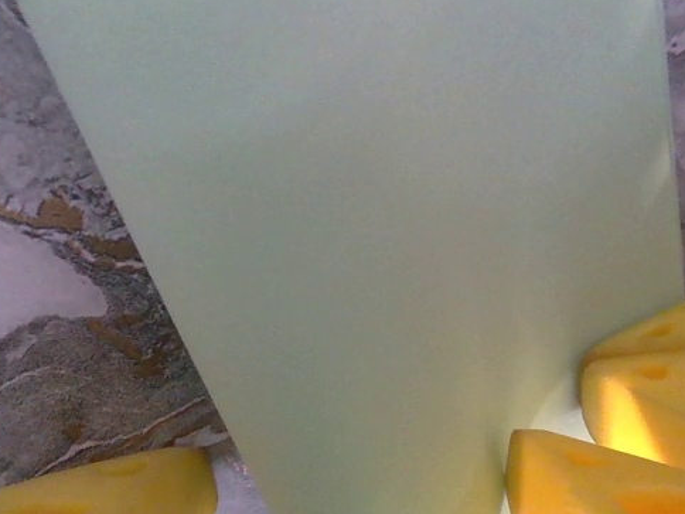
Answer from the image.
what is distance of the point at column 336, row 37 to the camera
Use centimetres. Digits only.
7.3
If you measured straight from the point at column 336, row 37 to the point at column 162, row 275 with a ruler, what would you get, in centimetres? Digits only.
4.0
What is the Euclidean distance between the point at column 340, row 109 and the point at column 450, row 235, in centimetres? Digits only.
2.7
